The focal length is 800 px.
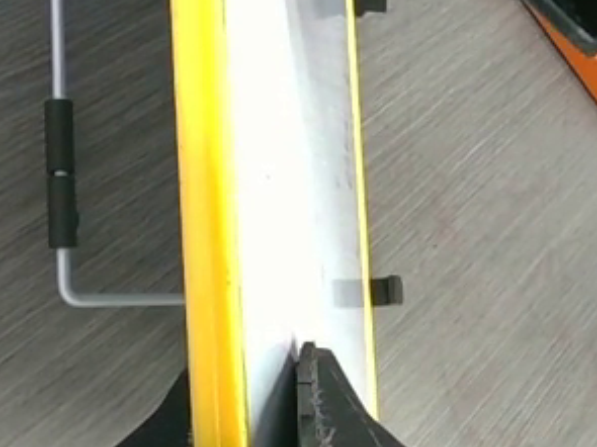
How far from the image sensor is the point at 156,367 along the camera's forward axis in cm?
32.2

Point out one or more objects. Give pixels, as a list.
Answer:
- wire stand (63,138)

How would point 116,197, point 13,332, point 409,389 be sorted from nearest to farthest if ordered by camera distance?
point 13,332
point 116,197
point 409,389

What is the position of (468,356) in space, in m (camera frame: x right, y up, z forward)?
(0.095, -0.075, 0.442)

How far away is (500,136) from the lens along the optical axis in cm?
48.1

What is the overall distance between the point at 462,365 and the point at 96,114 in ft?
0.794

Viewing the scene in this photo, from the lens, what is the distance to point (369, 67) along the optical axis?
41.7cm

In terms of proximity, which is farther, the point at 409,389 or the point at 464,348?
the point at 464,348

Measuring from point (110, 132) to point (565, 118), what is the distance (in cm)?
32.5

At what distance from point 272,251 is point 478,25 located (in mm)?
391

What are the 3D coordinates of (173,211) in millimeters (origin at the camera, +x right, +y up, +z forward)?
(-53, 5, 335)

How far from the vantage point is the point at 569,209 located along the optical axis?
520 millimetres

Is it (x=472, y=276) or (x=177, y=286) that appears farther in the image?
(x=472, y=276)

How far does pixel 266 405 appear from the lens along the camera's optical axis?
0.107 m

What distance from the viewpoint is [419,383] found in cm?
41.6

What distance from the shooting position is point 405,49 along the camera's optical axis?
436 millimetres

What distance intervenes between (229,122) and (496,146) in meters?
0.397

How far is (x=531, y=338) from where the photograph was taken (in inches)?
18.88
